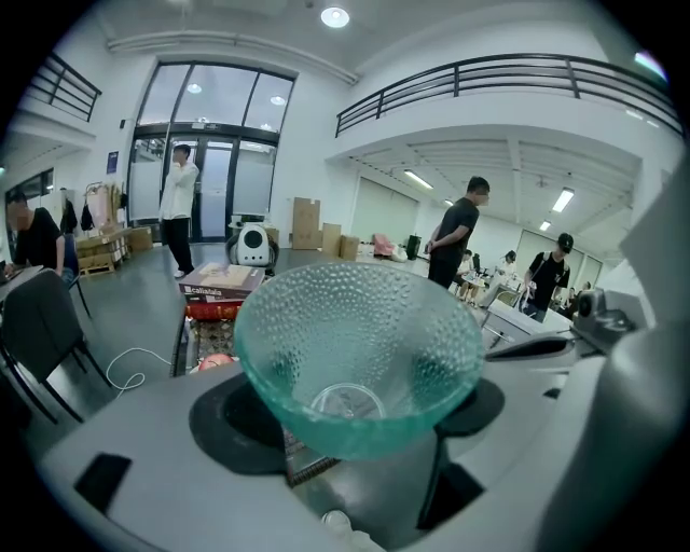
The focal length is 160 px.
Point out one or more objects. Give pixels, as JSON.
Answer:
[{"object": "cup", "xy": [355, 355]}]

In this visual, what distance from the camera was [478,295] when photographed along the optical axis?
3221 millimetres

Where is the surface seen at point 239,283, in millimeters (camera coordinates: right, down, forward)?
(-313, 22, 428)

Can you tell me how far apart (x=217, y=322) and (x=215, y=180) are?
160.10 inches

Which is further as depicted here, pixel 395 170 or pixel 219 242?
pixel 395 170

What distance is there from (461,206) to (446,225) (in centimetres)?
22.7

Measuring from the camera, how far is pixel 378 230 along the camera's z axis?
5.26m

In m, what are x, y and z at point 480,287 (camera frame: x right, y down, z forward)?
(3.145, 0.279, 3.203)

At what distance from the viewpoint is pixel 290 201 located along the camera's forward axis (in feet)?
11.79

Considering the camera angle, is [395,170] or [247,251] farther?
[395,170]

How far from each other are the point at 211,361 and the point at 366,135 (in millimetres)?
3617

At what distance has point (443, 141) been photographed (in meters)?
2.04

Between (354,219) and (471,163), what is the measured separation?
3.28 meters

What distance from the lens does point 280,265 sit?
8.764 feet

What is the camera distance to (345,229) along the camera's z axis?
181.52 inches

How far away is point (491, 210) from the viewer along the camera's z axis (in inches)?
157.75

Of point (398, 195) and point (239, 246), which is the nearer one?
point (239, 246)

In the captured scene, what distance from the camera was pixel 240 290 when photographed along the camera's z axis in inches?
16.01
